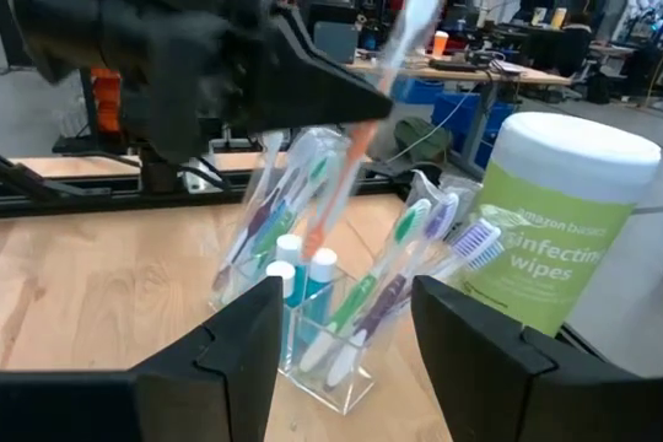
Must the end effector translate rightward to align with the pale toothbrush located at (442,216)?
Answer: yes
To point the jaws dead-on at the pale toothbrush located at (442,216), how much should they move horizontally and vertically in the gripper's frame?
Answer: right: 6.8cm, then down: 2.3cm
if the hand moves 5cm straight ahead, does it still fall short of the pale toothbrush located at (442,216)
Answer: yes
